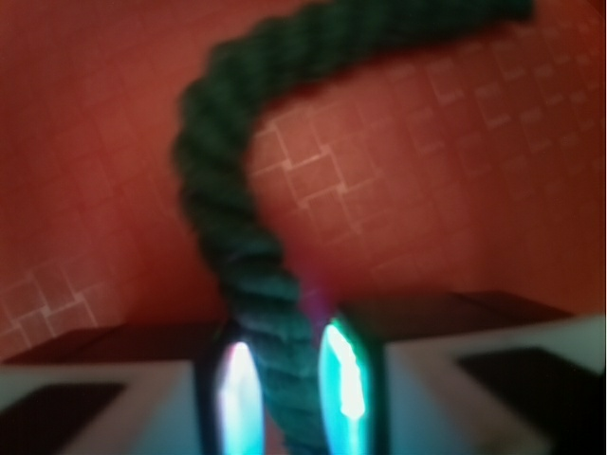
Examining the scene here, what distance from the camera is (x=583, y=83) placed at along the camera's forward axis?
0.200 ft

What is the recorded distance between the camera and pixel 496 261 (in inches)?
2.40

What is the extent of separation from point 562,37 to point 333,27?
53mm

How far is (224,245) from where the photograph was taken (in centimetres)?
5.8

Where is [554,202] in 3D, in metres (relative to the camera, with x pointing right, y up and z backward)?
(0.056, 0.006, -0.061)

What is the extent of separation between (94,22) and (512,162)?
0.085 m

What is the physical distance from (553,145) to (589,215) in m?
0.018

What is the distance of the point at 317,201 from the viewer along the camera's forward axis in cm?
5.7

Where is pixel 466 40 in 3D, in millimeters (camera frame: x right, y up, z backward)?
(35, 38, -58)

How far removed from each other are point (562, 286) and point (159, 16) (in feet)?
0.320

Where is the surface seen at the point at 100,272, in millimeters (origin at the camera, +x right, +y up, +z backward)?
(-34, -7, -55)

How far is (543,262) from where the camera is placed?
0.062 metres

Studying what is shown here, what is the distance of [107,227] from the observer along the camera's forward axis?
55 millimetres

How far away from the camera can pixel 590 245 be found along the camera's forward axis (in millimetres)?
63

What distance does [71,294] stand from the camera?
0.055m

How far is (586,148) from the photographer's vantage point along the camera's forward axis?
0.062 m

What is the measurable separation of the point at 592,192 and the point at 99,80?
0.338ft
